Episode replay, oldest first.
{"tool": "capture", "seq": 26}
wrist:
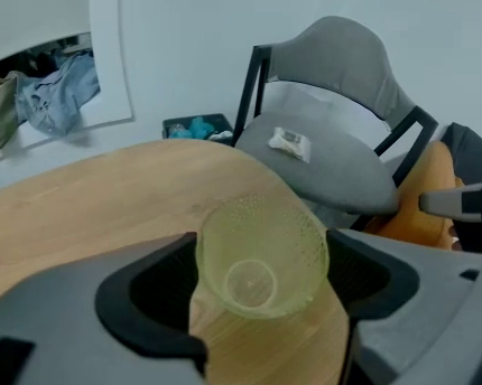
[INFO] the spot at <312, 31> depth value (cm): 35.1
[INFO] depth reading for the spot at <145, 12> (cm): 31.2
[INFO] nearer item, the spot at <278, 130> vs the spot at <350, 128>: spot at <278, 130>
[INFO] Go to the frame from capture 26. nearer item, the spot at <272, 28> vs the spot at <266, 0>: spot at <266, 0>
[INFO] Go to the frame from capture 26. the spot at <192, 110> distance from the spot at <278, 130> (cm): 52.2
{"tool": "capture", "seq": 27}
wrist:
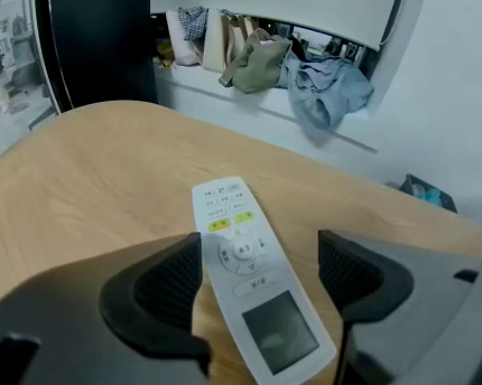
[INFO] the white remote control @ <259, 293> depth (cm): 10.6
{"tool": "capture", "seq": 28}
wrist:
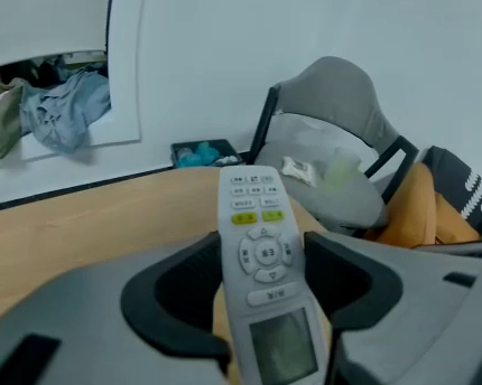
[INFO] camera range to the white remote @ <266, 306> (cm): 8.9
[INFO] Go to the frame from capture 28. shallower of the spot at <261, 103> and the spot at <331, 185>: spot at <331, 185>
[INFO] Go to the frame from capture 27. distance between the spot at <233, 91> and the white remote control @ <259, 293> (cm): 65.8
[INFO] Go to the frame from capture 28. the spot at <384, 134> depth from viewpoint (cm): 46.7
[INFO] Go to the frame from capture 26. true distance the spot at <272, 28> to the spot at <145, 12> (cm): 52.1
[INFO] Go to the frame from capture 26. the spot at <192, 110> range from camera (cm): 69.8
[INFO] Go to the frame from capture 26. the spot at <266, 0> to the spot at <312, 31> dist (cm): 28.7
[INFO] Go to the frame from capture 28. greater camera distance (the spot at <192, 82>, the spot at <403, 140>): spot at <192, 82>
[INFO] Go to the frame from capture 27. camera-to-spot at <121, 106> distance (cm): 24.2
